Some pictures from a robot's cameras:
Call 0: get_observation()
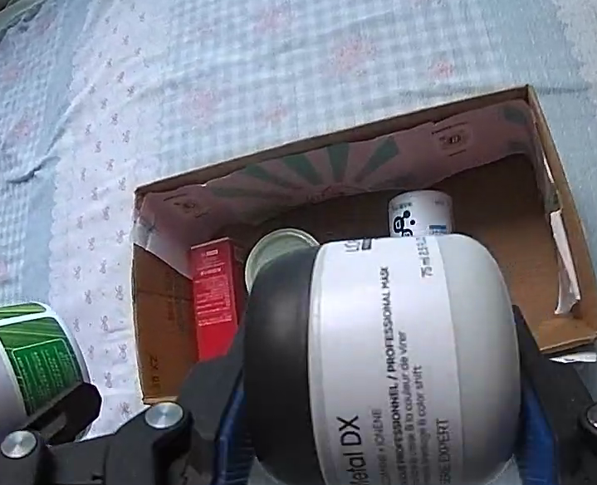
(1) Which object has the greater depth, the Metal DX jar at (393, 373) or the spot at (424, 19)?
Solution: the spot at (424, 19)
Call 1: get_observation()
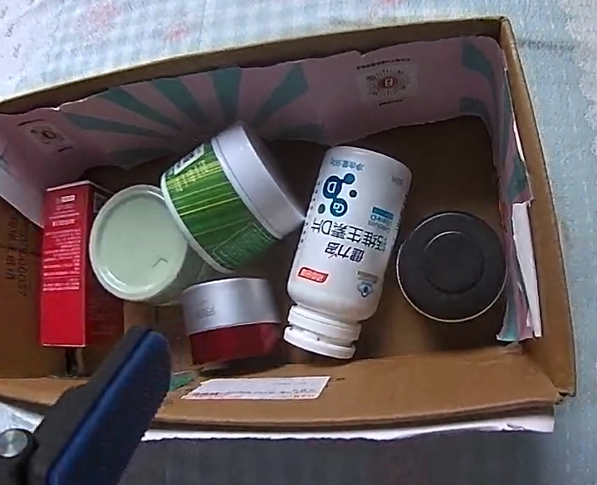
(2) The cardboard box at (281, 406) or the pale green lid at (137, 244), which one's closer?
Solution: the cardboard box
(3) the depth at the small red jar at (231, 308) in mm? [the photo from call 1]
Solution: 260 mm
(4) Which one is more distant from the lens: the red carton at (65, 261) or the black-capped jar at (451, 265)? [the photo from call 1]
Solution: the red carton
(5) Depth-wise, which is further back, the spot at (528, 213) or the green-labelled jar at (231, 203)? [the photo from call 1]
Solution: the green-labelled jar at (231, 203)
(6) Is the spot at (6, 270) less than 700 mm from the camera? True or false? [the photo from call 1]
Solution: true
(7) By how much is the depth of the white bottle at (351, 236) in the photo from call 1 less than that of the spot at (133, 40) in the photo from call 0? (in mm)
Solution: 361 mm
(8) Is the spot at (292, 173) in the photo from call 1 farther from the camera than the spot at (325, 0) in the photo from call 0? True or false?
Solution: false
